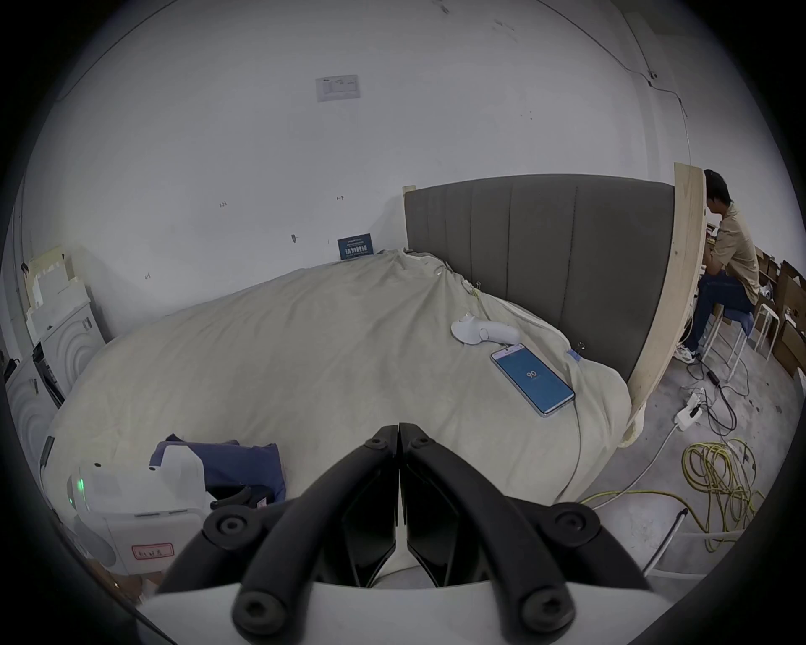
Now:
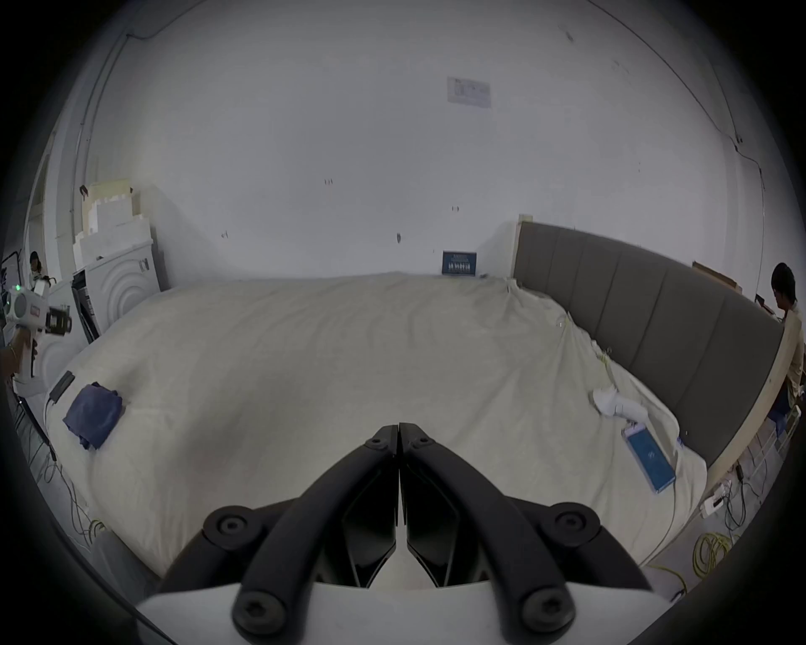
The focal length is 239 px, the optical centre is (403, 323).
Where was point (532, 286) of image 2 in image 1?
[419, 249]
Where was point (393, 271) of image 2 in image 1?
[296, 269]
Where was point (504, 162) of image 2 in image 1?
[379, 142]
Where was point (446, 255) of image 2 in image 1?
[341, 242]
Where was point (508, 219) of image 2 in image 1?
[394, 194]
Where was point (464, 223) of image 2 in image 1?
[350, 208]
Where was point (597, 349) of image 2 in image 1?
[468, 286]
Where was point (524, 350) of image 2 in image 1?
[389, 305]
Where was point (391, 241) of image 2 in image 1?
[286, 242]
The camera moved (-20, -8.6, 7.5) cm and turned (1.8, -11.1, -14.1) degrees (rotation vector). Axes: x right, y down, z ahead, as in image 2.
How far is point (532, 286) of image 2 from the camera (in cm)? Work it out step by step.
Same point in image 1: (419, 249)
Lens distortion: too large to triangulate
Depth by eye: about 89.9 cm
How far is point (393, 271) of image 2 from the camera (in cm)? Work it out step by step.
Same point in image 1: (296, 269)
Lens distortion: too large to triangulate
Depth by eye: about 118.0 cm
